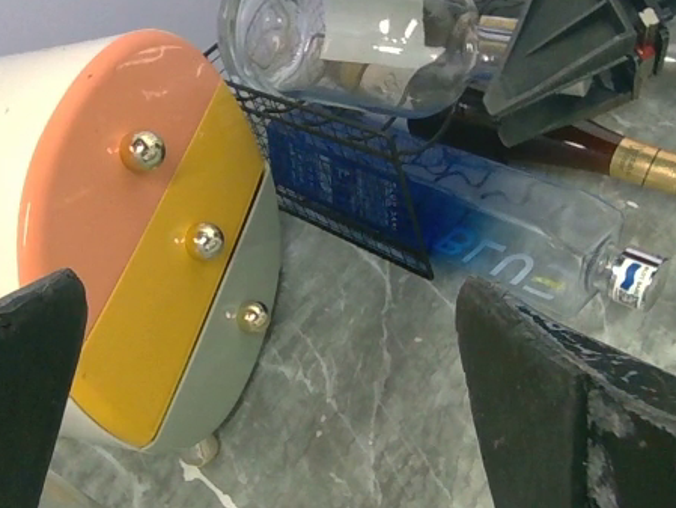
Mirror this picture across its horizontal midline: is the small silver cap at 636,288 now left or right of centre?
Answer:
Right
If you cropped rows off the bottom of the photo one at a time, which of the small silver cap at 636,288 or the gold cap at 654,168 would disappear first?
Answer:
The small silver cap
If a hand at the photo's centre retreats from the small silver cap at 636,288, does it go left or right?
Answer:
Left
